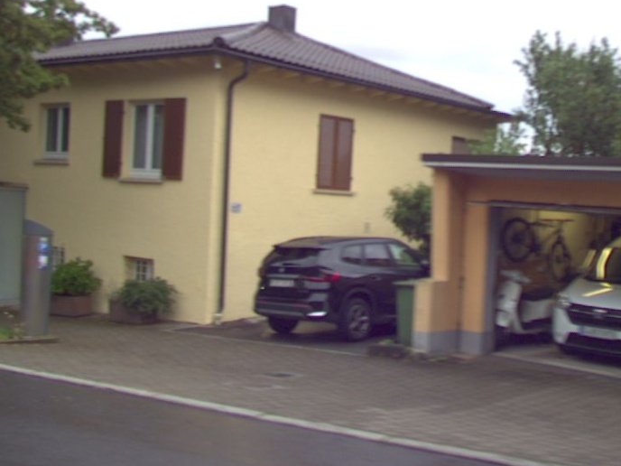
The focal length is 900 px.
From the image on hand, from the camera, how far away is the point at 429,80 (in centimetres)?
2225

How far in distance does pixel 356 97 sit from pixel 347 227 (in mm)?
2736

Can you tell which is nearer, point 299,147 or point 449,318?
point 449,318

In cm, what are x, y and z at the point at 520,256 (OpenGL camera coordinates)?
(325, -35, -1368)

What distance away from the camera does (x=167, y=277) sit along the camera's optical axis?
17.2 metres

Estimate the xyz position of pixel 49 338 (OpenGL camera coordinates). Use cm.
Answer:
(-396, -156, -1411)

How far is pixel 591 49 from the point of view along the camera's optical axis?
2208cm

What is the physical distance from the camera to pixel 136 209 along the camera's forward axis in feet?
58.5

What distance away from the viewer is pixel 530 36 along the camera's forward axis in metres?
22.7

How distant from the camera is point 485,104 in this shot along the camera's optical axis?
2253cm

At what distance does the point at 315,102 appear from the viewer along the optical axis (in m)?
18.4

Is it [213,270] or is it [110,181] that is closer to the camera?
[213,270]

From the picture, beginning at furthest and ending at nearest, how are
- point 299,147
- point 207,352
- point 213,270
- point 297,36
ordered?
point 297,36 → point 299,147 → point 213,270 → point 207,352

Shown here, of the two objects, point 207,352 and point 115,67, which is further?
point 115,67

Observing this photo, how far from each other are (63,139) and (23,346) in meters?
7.32

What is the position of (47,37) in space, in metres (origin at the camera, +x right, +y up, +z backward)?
(-4.31, 3.14, -15.16)

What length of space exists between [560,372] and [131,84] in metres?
10.4

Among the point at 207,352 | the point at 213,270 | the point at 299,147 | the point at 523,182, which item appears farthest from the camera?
the point at 299,147

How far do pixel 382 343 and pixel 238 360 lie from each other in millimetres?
2010

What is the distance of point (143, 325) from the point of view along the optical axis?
16650 millimetres

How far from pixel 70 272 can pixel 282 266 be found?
5571 millimetres

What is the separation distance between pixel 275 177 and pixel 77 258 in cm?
439

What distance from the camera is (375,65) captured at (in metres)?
21.9
